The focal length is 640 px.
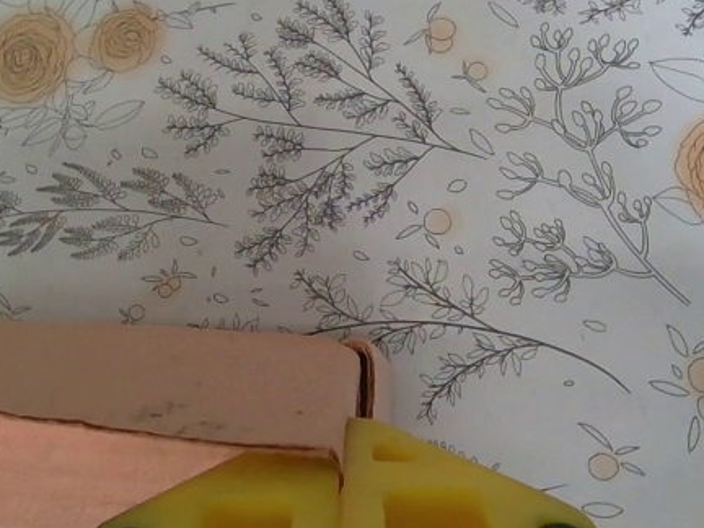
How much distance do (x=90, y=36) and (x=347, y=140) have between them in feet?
0.368

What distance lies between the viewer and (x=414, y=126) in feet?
0.717

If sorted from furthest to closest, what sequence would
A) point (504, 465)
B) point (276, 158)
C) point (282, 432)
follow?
point (276, 158)
point (504, 465)
point (282, 432)

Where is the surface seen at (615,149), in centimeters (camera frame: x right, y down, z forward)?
(8.6, -3.8, 20.9)

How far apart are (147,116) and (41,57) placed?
5.4 centimetres

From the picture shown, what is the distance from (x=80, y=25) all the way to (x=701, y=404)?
25.6cm

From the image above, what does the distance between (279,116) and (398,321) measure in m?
0.084

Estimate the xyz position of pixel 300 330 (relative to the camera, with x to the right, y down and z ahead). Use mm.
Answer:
(-17, 22, 215)

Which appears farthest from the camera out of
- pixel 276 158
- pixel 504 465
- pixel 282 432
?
pixel 276 158

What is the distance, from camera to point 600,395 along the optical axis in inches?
7.89

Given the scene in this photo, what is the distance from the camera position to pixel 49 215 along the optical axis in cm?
23.1

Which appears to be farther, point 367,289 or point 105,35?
point 105,35

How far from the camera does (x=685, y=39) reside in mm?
211

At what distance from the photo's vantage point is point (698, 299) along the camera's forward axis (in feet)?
0.657

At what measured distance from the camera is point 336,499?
7.1cm

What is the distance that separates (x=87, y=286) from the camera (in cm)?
22.6

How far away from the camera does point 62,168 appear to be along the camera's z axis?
23.3cm

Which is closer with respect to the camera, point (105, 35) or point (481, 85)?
point (481, 85)

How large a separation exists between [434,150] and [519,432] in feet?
0.311

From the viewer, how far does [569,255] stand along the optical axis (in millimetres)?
207

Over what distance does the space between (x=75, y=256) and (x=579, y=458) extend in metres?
0.182

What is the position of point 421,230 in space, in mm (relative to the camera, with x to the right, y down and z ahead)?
(23, -11, 214)
